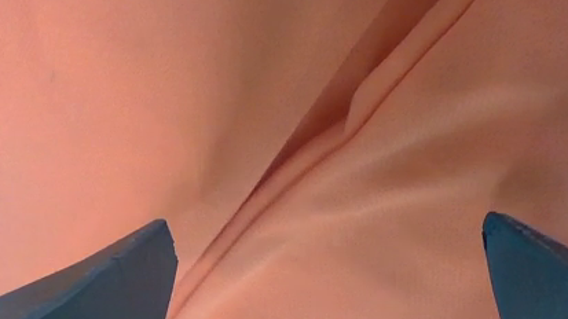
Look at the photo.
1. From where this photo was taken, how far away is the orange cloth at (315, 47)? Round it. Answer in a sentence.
The depth of the orange cloth at (315, 47) is 6 inches.
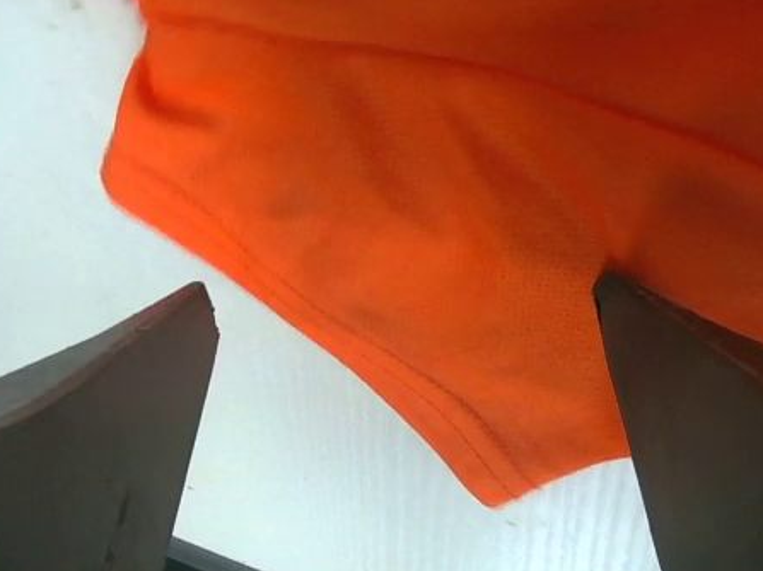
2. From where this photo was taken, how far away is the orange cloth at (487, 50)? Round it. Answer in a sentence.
The depth of the orange cloth at (487, 50) is 5 inches.
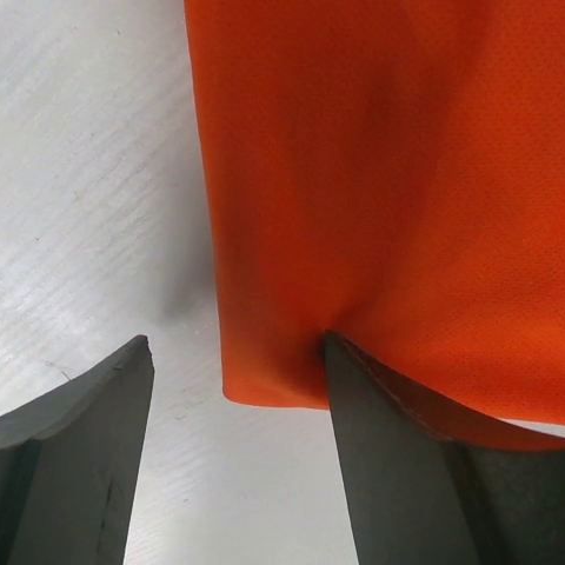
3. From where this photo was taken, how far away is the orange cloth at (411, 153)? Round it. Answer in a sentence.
The depth of the orange cloth at (411, 153) is 5 inches.
